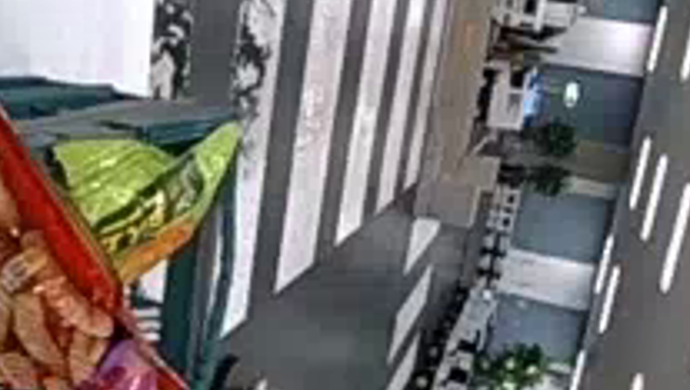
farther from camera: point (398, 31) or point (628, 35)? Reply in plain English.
My answer is point (628, 35).
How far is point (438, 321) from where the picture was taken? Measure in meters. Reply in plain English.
About 10.82 m.
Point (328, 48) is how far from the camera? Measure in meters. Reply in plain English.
Roughly 3.46 m from the viewpoint.
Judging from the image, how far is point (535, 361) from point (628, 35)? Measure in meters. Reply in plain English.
Straight line: 6.38 m.
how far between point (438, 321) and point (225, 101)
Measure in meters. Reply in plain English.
Just about 8.79 m.
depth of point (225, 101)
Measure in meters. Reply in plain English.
Depth: 2.51 m.
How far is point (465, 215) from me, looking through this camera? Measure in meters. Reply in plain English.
6.76 m or so.
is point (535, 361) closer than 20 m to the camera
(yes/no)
Yes
